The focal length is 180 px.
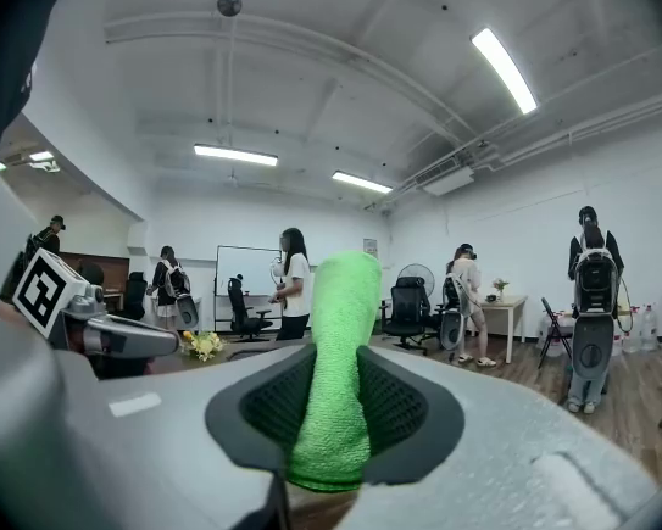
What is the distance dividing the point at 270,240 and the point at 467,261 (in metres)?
3.403

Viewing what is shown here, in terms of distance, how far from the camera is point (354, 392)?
9.5cm

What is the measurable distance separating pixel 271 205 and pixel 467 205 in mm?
3985

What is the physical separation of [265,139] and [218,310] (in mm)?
3068

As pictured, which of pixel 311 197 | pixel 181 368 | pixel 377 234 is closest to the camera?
pixel 181 368

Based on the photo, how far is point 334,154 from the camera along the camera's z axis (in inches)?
115.63

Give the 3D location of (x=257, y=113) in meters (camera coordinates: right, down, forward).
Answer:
(-1.050, -2.111, 2.044)

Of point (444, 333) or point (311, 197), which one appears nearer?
point (444, 333)

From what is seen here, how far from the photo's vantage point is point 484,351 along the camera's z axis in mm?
1710

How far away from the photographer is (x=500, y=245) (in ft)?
7.852

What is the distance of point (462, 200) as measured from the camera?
3018 millimetres

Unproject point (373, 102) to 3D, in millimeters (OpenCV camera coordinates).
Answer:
(563, -2186, 1942)

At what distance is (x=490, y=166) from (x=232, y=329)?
469.6cm

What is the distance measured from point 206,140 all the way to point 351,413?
365.3 centimetres

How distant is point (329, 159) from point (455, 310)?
3083 mm

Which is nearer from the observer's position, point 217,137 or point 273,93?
point 273,93

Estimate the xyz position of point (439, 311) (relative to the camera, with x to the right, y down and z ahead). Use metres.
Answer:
(1.749, 0.767, 2.683)

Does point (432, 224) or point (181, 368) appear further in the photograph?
point (432, 224)

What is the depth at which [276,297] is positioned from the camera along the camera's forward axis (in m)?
1.526

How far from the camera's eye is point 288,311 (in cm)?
152.2

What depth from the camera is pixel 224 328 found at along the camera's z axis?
3.115 m

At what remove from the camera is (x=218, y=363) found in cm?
61.9

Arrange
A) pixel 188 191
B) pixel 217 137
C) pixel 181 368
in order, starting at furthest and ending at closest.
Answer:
pixel 188 191
pixel 217 137
pixel 181 368
